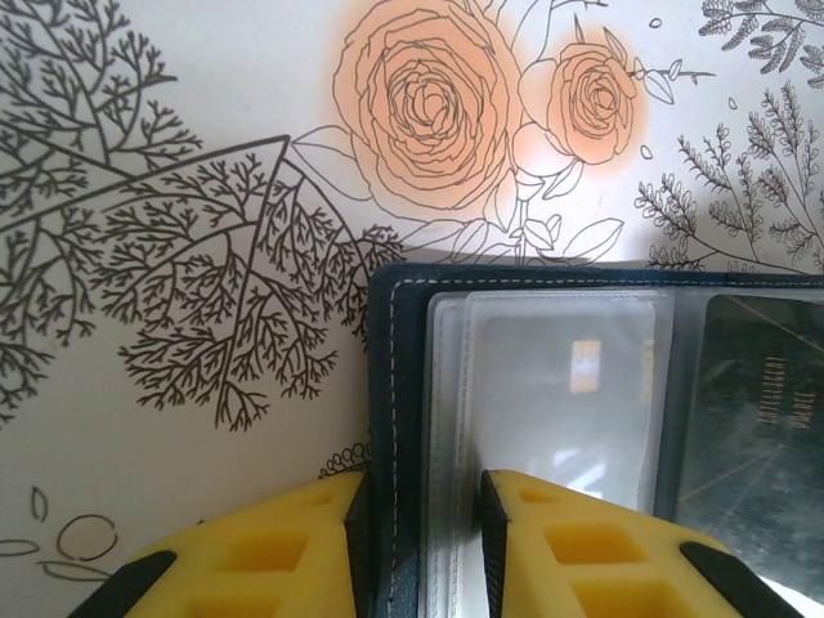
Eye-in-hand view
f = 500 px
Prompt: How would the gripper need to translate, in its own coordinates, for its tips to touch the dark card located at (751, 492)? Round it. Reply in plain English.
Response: Roughly 7 centimetres right, 1 centimetre down and 1 centimetre forward.

